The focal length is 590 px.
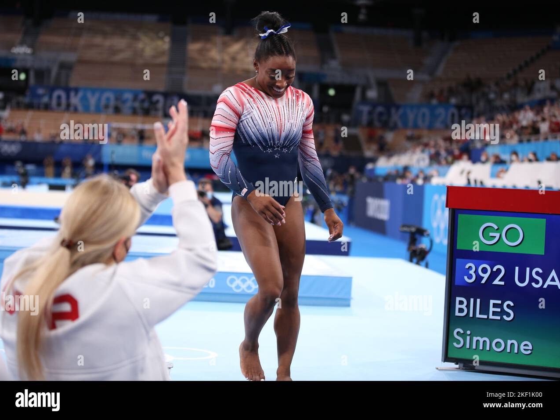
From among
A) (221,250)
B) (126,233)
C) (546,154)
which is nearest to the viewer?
(126,233)

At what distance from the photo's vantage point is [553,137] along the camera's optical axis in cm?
1280

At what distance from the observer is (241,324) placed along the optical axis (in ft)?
14.9

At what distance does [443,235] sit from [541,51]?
19834mm

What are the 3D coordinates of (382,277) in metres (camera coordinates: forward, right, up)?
(6.67, 1.16, -0.77)

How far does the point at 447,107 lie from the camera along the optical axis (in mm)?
26108

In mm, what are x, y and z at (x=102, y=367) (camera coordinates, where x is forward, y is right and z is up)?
(1487, -452, -399)

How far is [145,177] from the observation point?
23.8 m

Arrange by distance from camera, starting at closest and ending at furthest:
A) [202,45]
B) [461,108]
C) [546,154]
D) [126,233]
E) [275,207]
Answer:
[126,233] → [275,207] → [546,154] → [461,108] → [202,45]

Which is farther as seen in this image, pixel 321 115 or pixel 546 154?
pixel 321 115

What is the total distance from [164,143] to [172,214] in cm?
20

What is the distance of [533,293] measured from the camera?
3397 mm

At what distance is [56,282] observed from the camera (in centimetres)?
140

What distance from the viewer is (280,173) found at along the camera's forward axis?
2.90 meters

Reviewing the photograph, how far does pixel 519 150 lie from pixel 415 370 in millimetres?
10579

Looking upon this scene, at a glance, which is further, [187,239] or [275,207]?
[275,207]

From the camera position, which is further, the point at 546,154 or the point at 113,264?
the point at 546,154

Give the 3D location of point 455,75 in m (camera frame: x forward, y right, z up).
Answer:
(29.22, 8.73, 6.69)

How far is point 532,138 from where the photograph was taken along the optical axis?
523 inches

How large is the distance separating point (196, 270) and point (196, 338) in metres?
2.56

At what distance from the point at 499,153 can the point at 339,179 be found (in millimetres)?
9032

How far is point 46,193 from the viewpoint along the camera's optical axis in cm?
1134

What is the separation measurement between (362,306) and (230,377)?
245 centimetres
